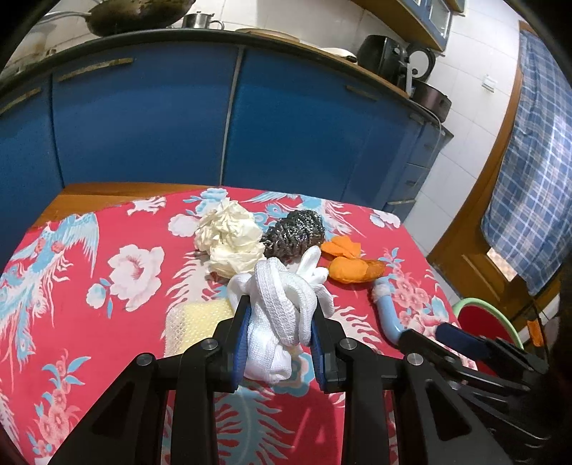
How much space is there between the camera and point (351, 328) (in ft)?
0.56

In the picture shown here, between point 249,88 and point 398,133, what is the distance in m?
0.63

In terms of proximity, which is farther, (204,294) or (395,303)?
(395,303)

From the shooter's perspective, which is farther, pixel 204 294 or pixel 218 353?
pixel 204 294

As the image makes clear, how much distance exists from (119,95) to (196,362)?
1.438 ft

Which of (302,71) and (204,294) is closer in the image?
(204,294)

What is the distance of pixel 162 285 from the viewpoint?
163mm

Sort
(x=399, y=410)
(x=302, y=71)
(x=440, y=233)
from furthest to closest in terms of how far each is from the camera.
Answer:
(x=440, y=233) → (x=302, y=71) → (x=399, y=410)

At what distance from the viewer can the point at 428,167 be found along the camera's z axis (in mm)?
1031

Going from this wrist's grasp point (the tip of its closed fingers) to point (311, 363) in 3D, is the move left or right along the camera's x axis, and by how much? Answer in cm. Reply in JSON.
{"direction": "right", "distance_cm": 2.3}

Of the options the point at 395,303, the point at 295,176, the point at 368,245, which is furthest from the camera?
the point at 295,176

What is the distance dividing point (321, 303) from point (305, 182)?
1.896 feet

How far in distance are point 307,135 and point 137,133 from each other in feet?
1.35

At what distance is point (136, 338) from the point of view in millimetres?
124

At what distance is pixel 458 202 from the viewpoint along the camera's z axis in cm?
98.4

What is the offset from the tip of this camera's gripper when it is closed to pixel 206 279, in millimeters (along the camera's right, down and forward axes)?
(-64, -5, 48)

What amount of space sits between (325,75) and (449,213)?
1.14 m

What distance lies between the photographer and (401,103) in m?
0.59

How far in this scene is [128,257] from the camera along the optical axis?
173mm

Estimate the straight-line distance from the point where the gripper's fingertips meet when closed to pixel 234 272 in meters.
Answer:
0.05

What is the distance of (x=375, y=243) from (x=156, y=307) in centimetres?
25.7

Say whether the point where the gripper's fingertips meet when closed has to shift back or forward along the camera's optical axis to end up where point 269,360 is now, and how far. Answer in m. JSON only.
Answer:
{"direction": "back", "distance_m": 0.034}

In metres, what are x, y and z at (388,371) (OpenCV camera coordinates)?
(0.039, 0.046, 0.063)

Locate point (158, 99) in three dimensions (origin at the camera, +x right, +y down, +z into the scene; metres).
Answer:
(-0.225, -0.267, 0.296)

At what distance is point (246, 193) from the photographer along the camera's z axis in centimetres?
28.6

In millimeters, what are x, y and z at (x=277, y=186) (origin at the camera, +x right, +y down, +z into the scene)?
(-9, -163, 609)

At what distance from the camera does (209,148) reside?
43.1 cm
